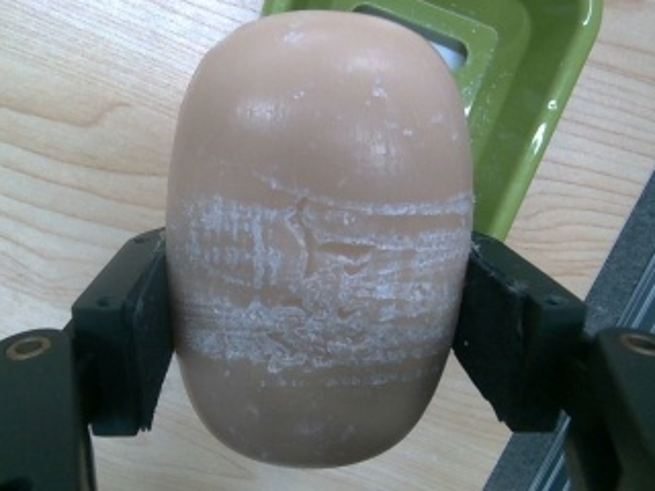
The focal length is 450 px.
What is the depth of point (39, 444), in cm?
5.0
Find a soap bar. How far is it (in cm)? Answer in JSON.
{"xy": [322, 199], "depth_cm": 6.7}
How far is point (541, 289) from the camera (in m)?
0.071
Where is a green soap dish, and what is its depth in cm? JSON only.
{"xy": [512, 43], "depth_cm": 14.1}
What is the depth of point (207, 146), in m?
0.068
